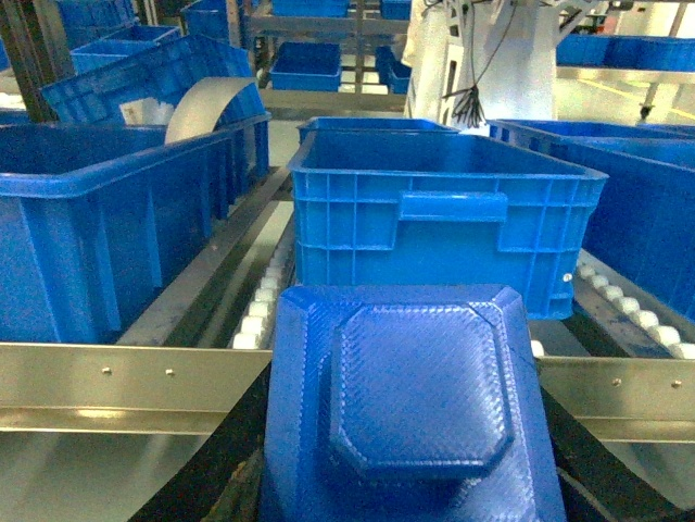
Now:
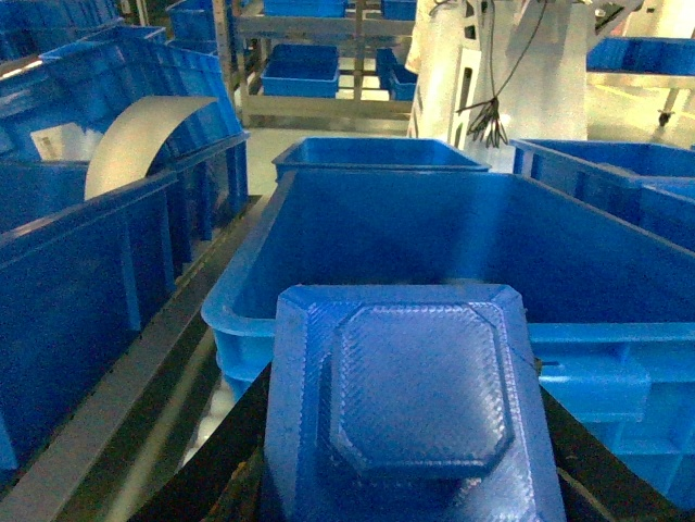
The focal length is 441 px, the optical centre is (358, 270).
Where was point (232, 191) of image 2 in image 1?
[258, 162]
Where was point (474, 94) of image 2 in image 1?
[457, 82]
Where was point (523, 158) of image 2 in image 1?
[496, 133]
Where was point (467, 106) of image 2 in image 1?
[452, 92]
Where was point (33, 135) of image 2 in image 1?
[121, 106]
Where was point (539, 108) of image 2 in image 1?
[513, 94]
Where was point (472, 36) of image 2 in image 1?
[456, 34]
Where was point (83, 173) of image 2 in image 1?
[162, 132]
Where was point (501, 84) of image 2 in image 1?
[479, 73]
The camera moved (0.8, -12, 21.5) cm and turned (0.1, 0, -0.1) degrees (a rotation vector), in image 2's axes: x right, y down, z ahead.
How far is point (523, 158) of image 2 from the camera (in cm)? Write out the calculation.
Match in image 1: (496, 133)
Lens distortion: small
Corrected for the turn = (496, 133) rotated by (-0.1, 0, 0.1) degrees = (496, 134)
Disparity in x = 496 - 523 = -27 px
Pixels from centre = 496 - 358 = 138 px
Depth = (focal length × move right - pixels from centre × move ahead) / disparity = (441 × 0.8 - 138 × 21.5) / (-27) = (352.8 - 2967) / (-27) = -2614.2 / (-27) = 96.8 cm
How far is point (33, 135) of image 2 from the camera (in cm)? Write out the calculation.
Match in image 1: (121, 106)
Lens distortion: small
Corrected for the turn = (121, 106) rotated by (-0.1, 0, 0.1) degrees = (121, 106)
Disparity in x = 121 - 33 = 88 px
Pixels from centre = 121 - 358 = -237 px
Depth = (focal length × move right - pixels from centre × move ahead) / disparity = (441 × 0.8 - (-237) × 21.5) / 88 = (352.8 - (-5095.5)) / 88 = 5448.3 / 88 = 61.9 cm
